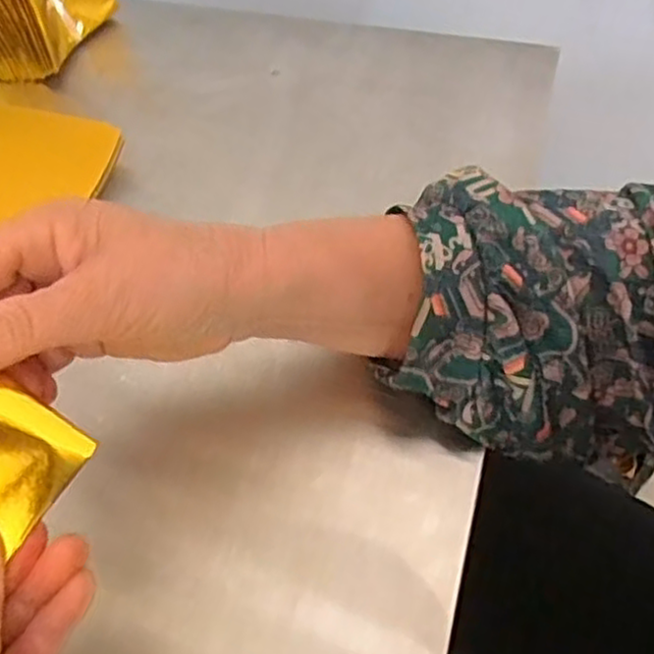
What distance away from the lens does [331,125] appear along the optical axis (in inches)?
18.13

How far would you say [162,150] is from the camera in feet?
1.53

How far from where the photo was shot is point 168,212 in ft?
1.45

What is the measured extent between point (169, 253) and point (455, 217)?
12.7 centimetres

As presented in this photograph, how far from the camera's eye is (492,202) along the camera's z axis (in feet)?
1.03

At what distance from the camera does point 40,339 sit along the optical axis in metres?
0.25

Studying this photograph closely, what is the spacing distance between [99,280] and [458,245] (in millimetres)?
148

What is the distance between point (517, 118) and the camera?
459mm

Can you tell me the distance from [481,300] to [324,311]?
2.64 inches

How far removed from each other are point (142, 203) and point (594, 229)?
0.895 ft

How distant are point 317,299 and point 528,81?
280 millimetres

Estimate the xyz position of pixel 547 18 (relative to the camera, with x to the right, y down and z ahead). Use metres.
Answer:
(0.257, -0.362, 0.807)

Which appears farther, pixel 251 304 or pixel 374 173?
pixel 374 173

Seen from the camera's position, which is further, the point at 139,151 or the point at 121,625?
the point at 139,151

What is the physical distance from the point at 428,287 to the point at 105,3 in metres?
0.39

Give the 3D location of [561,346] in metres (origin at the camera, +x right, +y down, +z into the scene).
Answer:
(0.102, 0.007, 0.317)

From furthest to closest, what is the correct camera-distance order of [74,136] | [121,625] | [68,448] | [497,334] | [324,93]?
[324,93] > [74,136] > [121,625] > [497,334] > [68,448]

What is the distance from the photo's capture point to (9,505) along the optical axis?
1.130 ft

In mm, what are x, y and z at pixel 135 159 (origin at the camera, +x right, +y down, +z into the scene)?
(-128, -112, 467)

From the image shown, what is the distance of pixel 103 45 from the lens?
0.53 metres

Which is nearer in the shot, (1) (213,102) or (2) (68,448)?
(2) (68,448)

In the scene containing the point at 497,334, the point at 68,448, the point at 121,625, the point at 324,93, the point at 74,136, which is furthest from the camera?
the point at 324,93

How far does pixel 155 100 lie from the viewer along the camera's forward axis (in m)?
0.49
